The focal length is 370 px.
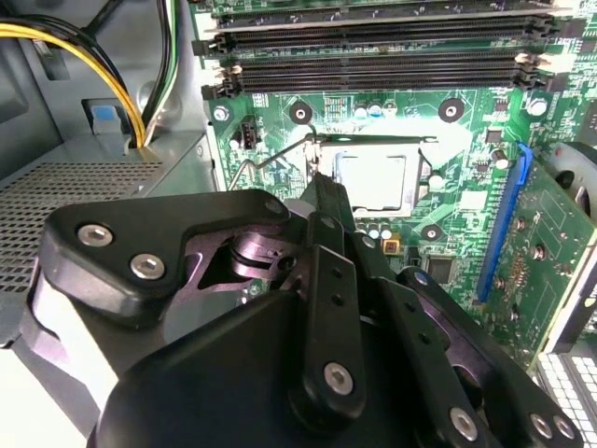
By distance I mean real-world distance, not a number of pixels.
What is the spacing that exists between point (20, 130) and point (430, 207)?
0.240m

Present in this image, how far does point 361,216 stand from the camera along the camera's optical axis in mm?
218

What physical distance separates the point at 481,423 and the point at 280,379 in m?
0.039

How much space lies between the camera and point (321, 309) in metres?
0.078

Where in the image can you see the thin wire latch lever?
(270, 159)

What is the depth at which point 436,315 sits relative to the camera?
11.0cm

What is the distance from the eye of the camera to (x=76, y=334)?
0.068 metres

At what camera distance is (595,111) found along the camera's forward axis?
17.1cm

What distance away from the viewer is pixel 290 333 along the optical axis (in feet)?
0.253

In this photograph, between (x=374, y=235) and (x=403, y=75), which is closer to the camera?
(x=403, y=75)

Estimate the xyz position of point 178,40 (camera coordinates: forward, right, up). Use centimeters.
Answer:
(18.7, -6.1, 9.2)

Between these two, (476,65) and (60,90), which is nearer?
(476,65)

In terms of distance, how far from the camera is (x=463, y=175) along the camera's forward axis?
20.0 centimetres

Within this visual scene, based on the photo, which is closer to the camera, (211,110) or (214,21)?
(214,21)

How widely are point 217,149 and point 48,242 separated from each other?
0.503 feet

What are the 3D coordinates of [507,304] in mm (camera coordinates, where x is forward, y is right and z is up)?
(197, 113, -45)

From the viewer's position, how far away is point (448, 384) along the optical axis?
73 mm

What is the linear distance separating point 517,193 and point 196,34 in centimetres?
18.0
